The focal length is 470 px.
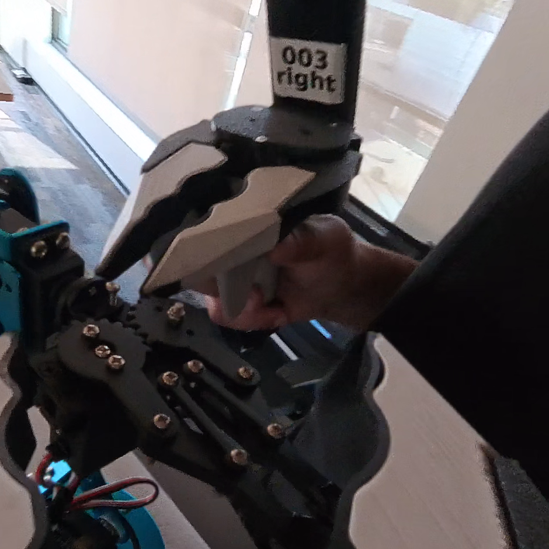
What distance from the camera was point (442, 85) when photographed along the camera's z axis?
5.882ft

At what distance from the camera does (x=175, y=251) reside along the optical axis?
17.1 centimetres

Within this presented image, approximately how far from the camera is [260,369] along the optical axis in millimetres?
1511

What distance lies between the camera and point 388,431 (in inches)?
3.66

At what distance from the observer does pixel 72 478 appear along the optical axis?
239 millimetres

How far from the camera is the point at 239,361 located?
0.469ft

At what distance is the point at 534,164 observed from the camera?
242 millimetres

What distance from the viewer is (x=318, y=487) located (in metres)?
0.119

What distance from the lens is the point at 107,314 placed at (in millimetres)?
144

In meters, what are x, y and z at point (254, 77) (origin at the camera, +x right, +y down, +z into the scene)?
(-0.132, -0.907, 2.546)
